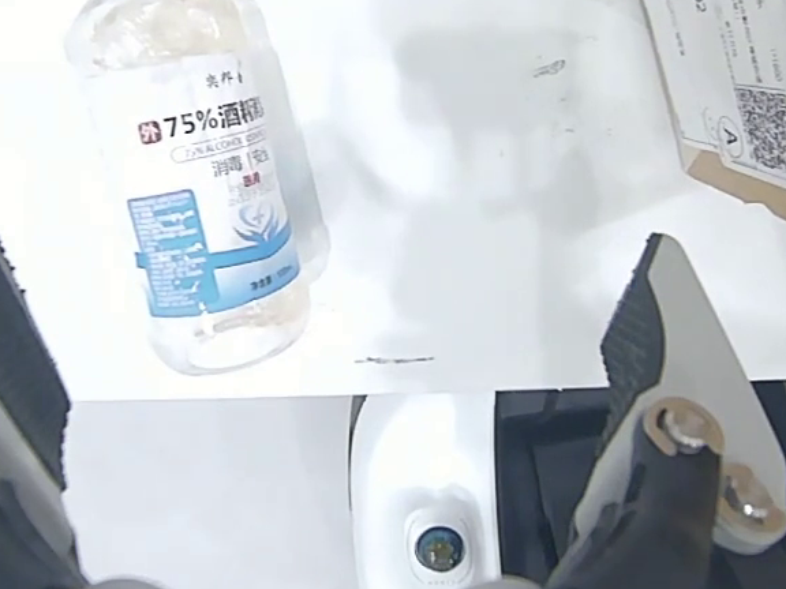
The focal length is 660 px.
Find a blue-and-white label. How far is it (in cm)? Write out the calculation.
Location: (187, 135)
Endpoints: (168, 64), (229, 309)
Span in the image = sqrt((229 - 168)**2 + (309 - 64)**2) = 252 px
True span ~ 8.8 cm
Distance = focal length * true span / span in the image = 660 * 8.8 / 252 = 23.0 cm
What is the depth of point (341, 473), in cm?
103.5
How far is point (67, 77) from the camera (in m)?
0.286
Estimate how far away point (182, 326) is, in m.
0.240
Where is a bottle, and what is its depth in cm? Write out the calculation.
Location: (157, 45)
Endpoints: (101, 147), (263, 100)
Span in the image = sqrt((263 - 101)**2 + (147 - 100)**2) = 169 px
True span ~ 6.1 cm
Distance = focal length * true span / span in the image = 660 * 6.1 / 169 = 23.8 cm
